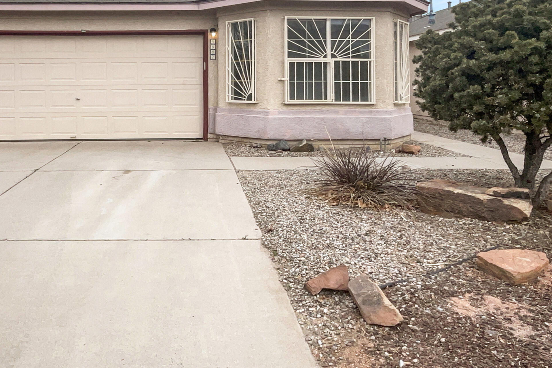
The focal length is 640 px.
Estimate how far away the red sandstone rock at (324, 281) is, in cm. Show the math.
Edge pixels: (304, 285), (349, 279)
Actual span ≈ 31.9 cm
Span in pixels = sqrt((349 - 304)^2 + (285 - 279)^2) = 45 px
Distance from the camera = focal length * actual span / span in pixels = 640 * 31.9 / 45 = 453.7 cm
